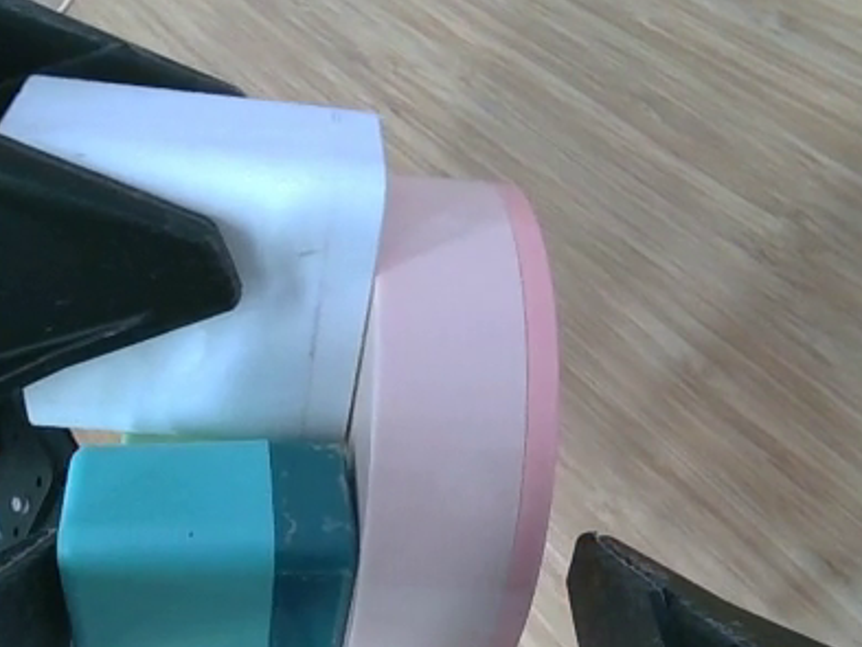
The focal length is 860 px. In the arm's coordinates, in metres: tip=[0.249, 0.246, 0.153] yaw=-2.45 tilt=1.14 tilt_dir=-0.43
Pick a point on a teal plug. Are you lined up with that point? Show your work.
Teal plug: pixel (207, 551)
Spot straight below the gripper: (322, 554)
Offset right in the image ≈ 0.008 m (measured parallel to the ground, though from here the point appears left of the landing spot)
Offset up in the image ≈ 0.001 m
Image right, in the arm's axes = (cos(yaw), sin(yaw)) = (cos(-2.45), sin(-2.45)) = (-0.770, -0.638)
Image up, in the arm's axes = (-sin(yaw), cos(yaw)) = (0.638, -0.770)
Move = offset right × image right + offset up × image up = 0.008 × (-0.770, -0.638) + 0.001 × (0.638, -0.770) = (-0.006, -0.006) m
Target = tip + move = (0.249, 0.246) + (-0.006, -0.006) = (0.243, 0.240) m
Length of the move = √((-0.006)² + (-0.006)²) = 0.008 m
Lined up (within 0.02 m)? 0.008 < 0.02, so yes
